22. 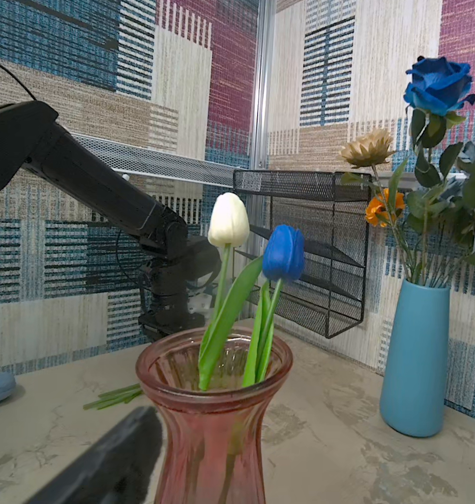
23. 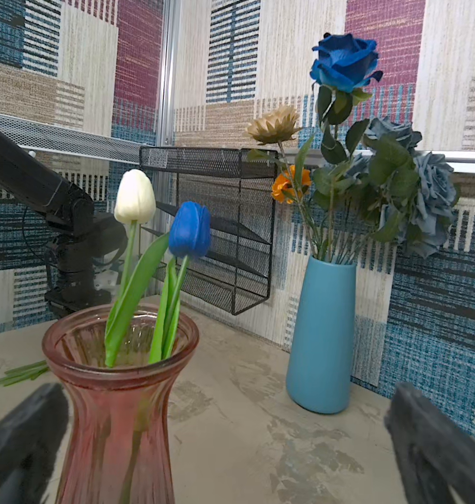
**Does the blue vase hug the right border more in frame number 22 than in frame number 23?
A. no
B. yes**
B

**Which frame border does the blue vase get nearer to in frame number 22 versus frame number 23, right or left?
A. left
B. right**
B

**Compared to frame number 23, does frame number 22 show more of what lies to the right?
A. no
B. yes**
A

